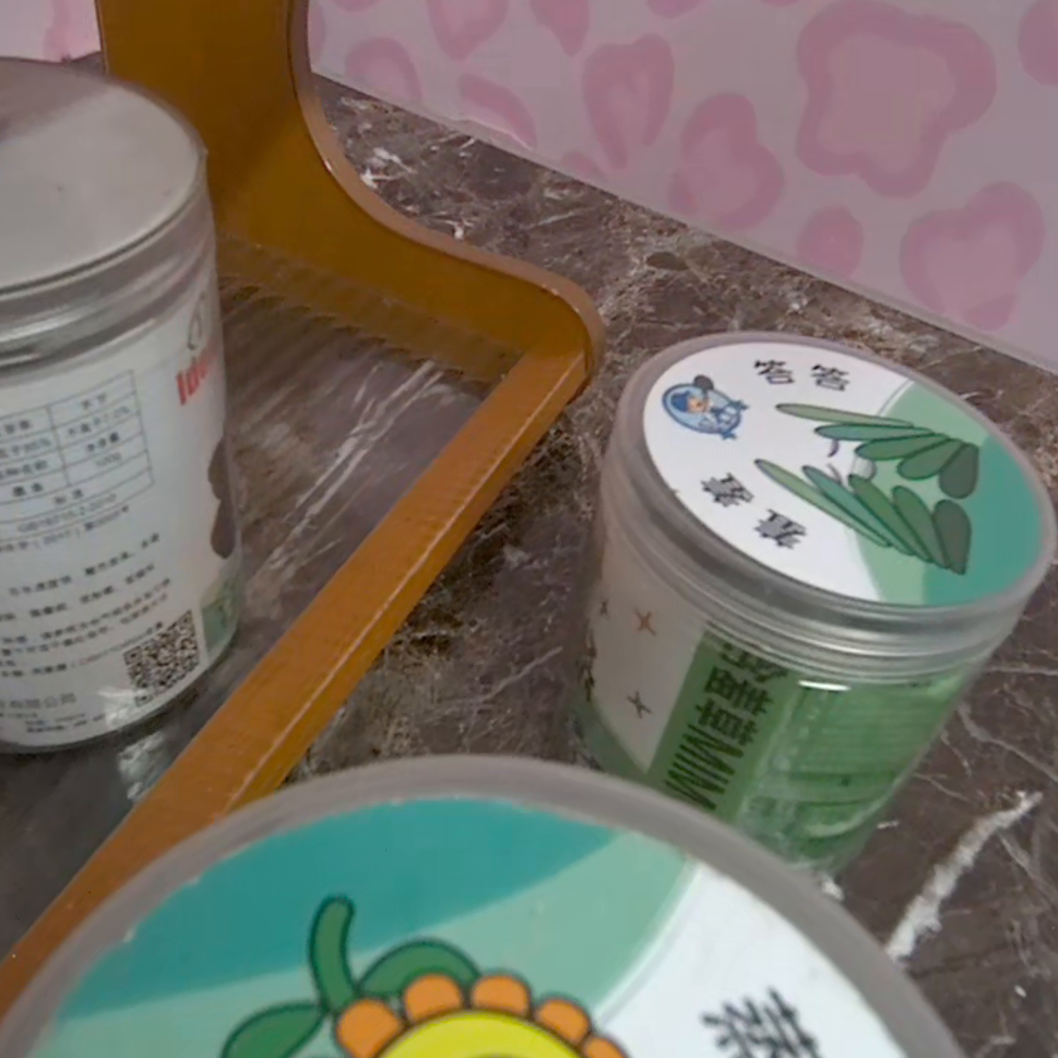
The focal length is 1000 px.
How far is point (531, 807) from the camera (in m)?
0.085
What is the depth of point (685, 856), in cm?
8.2
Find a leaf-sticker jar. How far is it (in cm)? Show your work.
Pixel: (825, 520)
Endpoints: (601, 495), (974, 674)
Apparent span = √((974 − 601)² + (674 − 495)²) = 414 px
Physical span ≈ 7.2 cm
Distance from the camera = focal length × physical span / apparent span = 1000 × 7.2 / 414 = 17.4 cm
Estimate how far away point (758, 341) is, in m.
0.216
